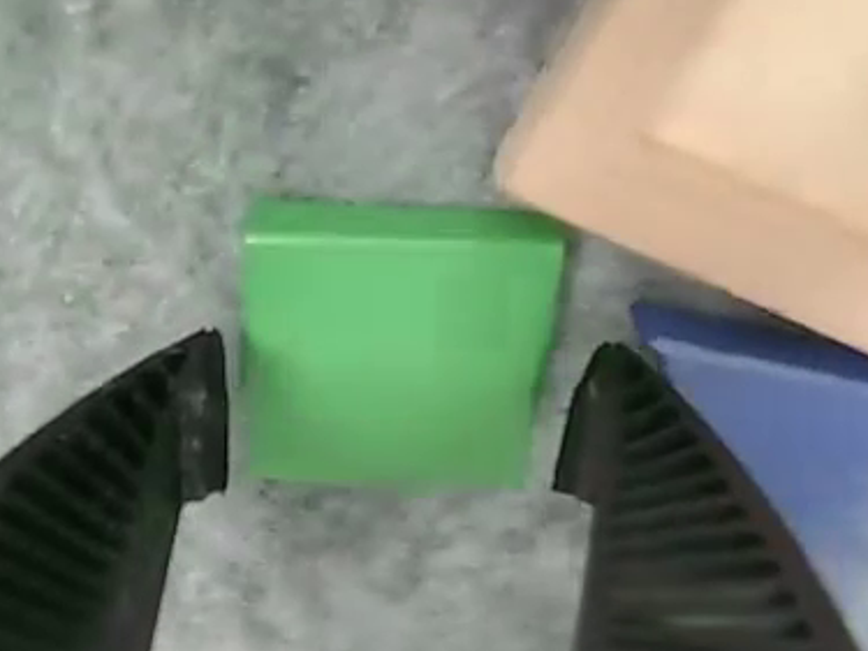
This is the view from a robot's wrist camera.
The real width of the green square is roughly 3.7 cm.
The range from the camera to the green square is 12.5 cm.
